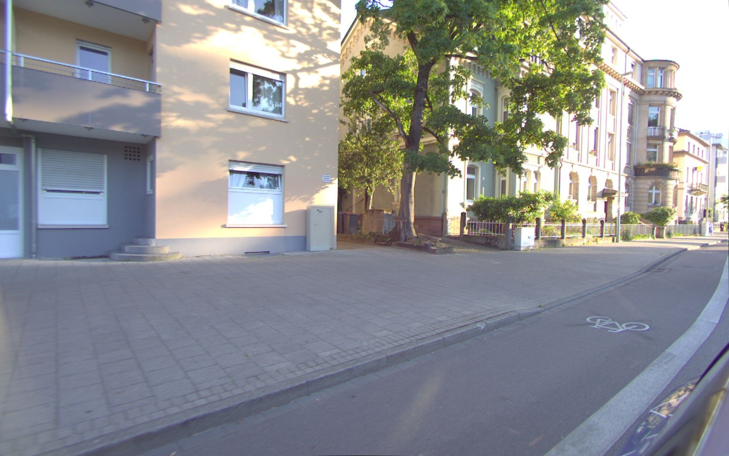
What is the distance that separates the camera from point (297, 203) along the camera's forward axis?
477 inches

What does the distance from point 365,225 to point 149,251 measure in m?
9.18

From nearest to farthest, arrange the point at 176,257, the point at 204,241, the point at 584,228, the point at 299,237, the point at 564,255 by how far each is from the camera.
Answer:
the point at 176,257 < the point at 204,241 < the point at 299,237 < the point at 564,255 < the point at 584,228

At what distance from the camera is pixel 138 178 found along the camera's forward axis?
1055 centimetres

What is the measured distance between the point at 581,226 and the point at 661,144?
25360 mm

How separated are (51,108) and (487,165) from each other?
18877mm

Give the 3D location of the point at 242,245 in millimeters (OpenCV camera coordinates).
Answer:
(-3435, 609, 11009)

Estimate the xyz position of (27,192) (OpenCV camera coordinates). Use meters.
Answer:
(-8.04, -0.72, 9.11)

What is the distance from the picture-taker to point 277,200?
11.8 meters

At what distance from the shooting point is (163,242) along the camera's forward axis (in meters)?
9.73

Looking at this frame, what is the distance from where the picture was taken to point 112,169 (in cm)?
1016

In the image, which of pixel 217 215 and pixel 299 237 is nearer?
pixel 217 215

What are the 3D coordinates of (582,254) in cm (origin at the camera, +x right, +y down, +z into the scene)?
(889, 117, 1502)

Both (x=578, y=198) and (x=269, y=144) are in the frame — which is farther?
(x=578, y=198)

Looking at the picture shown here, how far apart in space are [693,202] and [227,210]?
6294 cm

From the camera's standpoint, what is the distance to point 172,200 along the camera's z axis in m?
9.85

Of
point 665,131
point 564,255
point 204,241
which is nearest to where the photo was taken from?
point 204,241

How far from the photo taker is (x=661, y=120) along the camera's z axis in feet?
121

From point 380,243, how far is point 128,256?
897cm

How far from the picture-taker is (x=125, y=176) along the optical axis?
10361mm

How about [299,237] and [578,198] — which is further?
[578,198]

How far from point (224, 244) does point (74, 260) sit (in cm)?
341

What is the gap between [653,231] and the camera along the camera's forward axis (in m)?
28.1
